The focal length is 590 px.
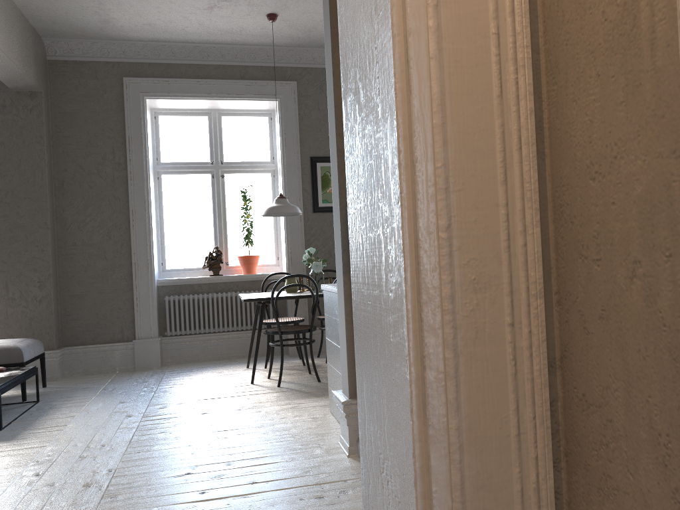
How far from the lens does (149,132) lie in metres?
6.21

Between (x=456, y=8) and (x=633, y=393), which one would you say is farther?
(x=456, y=8)

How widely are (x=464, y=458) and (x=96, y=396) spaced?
4698 mm

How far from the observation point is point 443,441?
860mm

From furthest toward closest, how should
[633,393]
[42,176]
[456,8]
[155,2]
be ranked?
[42,176], [155,2], [456,8], [633,393]

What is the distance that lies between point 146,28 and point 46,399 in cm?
346

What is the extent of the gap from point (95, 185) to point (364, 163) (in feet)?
18.3

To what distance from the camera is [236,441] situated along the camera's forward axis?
3378 millimetres

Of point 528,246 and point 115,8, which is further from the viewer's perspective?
point 115,8

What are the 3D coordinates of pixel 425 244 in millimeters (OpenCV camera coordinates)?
(88, -16, 858)

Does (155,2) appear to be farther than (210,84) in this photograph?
No

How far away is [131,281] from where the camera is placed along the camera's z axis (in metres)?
5.98

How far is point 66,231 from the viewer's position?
19.2 ft

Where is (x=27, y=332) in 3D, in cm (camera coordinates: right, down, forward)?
(-320, 73, 556)

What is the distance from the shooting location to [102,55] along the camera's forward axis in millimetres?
5935

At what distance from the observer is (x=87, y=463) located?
3.13 m

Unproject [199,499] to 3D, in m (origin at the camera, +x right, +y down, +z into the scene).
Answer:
(-0.73, 1.07, 2.58)

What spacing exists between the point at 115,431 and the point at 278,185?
3.59 metres

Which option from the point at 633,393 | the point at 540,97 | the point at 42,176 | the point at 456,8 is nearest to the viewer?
the point at 633,393

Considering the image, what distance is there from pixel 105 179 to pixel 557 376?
19.3ft

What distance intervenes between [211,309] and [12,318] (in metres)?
1.83

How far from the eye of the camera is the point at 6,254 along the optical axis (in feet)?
18.1

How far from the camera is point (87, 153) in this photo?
590 centimetres
